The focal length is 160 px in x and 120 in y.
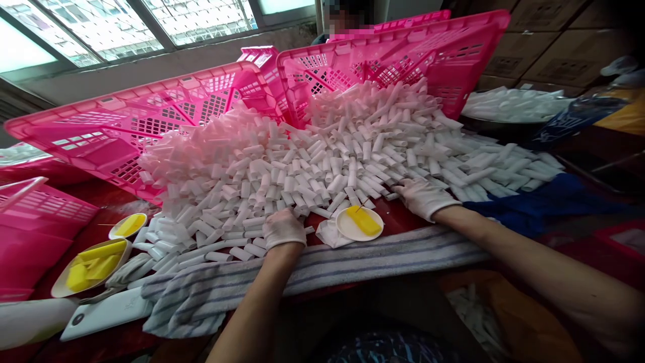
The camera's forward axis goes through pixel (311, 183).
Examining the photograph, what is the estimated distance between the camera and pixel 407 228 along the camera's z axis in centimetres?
34.6

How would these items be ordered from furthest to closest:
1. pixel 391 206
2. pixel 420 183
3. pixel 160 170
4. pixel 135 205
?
pixel 135 205 > pixel 160 170 > pixel 391 206 > pixel 420 183

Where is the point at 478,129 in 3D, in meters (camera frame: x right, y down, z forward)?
(0.546, -0.233, 0.518)

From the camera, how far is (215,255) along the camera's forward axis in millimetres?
357

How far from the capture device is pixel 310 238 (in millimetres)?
375

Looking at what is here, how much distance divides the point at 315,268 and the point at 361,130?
489mm

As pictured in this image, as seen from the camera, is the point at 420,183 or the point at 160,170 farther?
the point at 160,170

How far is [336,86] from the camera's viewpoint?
1.786ft

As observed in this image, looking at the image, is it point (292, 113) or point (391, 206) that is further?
point (292, 113)

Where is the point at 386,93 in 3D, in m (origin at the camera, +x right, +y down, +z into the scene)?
(0.236, -0.376, 0.504)

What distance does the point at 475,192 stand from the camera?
1.222 ft

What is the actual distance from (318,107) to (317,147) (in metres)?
0.21

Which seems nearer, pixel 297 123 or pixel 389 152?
pixel 389 152

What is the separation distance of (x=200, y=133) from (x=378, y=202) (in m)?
0.57

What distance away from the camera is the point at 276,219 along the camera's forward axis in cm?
32.4

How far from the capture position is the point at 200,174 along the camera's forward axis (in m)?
0.46

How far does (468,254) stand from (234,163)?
576 millimetres

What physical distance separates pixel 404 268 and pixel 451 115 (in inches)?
21.27

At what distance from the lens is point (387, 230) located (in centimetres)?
34.4

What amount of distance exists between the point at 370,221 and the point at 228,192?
36.3 cm

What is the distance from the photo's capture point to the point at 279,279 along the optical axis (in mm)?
253

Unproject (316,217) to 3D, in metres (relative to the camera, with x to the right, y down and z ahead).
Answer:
(0.011, 0.118, 0.408)

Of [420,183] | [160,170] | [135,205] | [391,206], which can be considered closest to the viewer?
[420,183]
